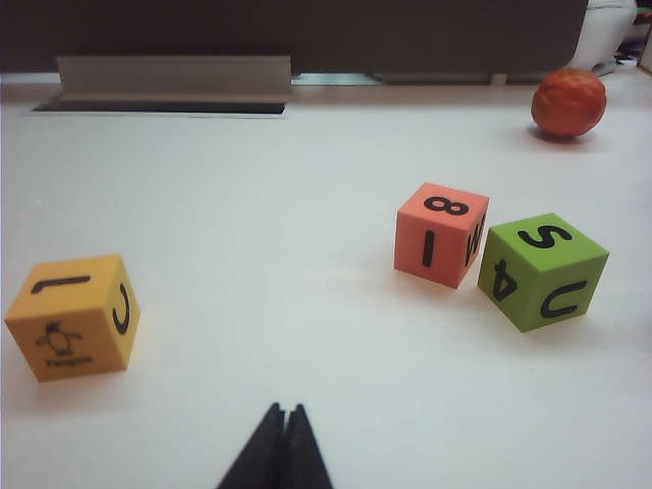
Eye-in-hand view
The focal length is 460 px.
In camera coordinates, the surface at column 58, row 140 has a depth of 22.9 inches.
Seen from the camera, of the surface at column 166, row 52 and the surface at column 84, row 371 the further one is the surface at column 166, row 52.
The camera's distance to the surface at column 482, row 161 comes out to 19.8 inches.
